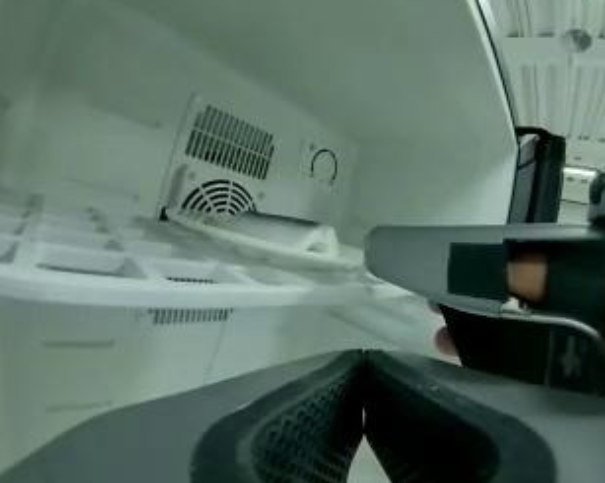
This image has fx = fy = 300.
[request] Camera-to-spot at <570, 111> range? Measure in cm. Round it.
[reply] 299cm
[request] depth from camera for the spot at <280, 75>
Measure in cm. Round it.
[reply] 26cm
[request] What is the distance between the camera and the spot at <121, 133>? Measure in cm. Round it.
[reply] 22cm
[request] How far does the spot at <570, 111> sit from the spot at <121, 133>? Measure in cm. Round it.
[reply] 517cm
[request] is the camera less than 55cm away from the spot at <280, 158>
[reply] Yep
